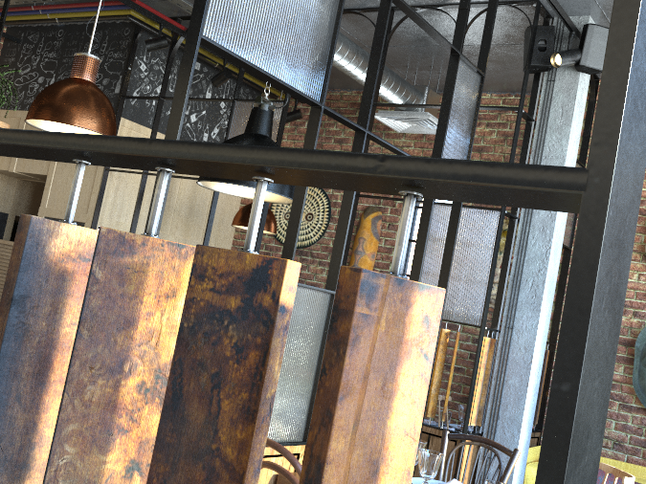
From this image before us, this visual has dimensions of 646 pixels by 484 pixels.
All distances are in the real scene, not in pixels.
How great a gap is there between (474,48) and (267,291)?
5730 mm

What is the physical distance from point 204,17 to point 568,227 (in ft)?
13.1

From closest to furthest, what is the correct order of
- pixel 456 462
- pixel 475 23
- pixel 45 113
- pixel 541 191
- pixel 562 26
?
pixel 541 191 → pixel 45 113 → pixel 456 462 → pixel 562 26 → pixel 475 23

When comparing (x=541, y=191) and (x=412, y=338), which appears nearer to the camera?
(x=541, y=191)

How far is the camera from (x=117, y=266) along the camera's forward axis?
1.56 ft

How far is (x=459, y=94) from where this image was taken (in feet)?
13.6

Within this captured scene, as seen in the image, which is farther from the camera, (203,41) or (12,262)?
(203,41)

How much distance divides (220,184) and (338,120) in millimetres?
1424

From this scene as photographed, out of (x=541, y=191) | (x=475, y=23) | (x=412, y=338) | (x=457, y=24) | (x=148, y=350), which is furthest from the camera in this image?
(x=475, y=23)

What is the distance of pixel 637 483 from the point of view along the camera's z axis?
5.32 metres

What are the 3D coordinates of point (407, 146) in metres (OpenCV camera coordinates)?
(0.71, -0.81, 7.18)

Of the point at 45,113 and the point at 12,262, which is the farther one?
the point at 45,113

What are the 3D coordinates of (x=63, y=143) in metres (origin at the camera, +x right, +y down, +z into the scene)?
(-0.16, -0.06, 0.50)

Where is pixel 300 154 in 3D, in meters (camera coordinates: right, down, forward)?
(-0.01, -0.04, 0.41)

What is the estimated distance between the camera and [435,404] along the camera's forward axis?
4.83m

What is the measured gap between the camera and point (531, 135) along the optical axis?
5.04 meters

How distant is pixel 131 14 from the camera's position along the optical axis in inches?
242

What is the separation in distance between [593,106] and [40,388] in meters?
6.00

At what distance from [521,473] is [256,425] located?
187 inches

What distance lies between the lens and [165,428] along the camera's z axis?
0.45 meters

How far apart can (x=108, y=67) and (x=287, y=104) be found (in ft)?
6.08

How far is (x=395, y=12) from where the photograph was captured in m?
5.48

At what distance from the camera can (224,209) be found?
7.82 meters
